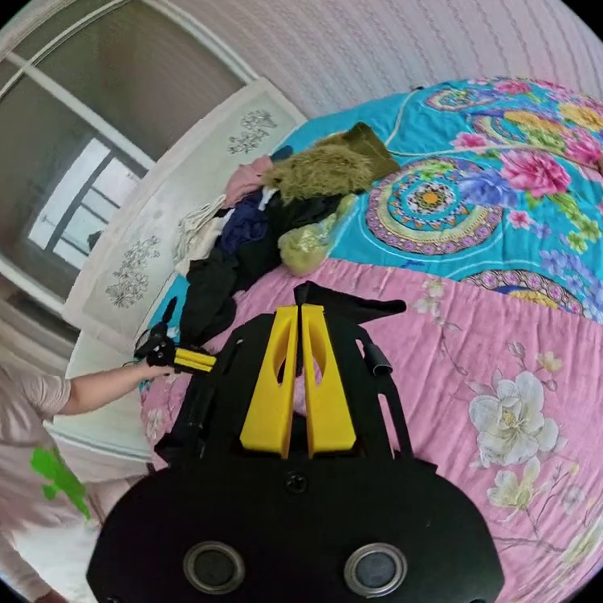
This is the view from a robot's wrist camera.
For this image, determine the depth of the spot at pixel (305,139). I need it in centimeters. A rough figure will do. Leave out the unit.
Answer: 131
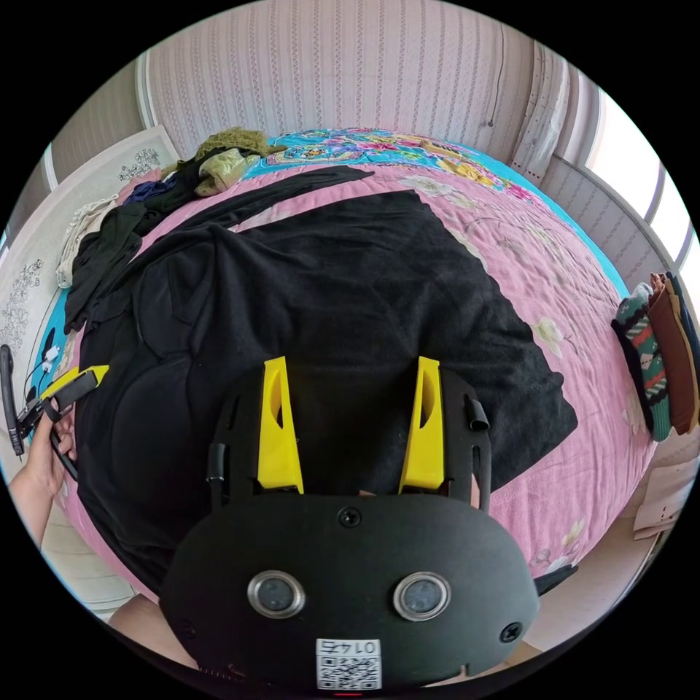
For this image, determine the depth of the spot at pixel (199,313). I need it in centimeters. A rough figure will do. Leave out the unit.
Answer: 21
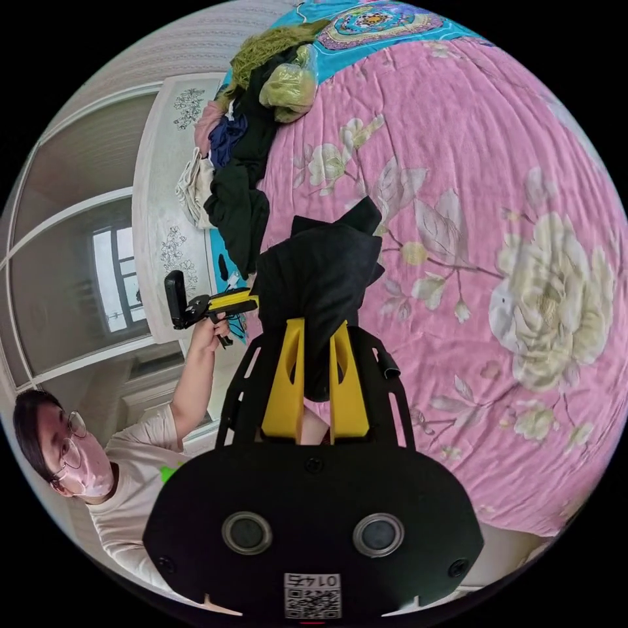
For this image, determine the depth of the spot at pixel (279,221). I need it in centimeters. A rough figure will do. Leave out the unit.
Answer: 48
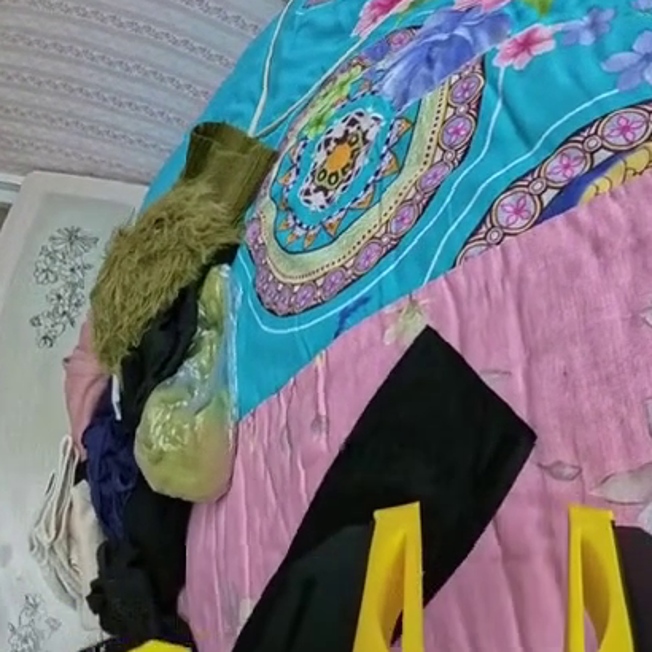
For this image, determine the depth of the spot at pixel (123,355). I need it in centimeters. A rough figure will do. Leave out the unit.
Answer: 66
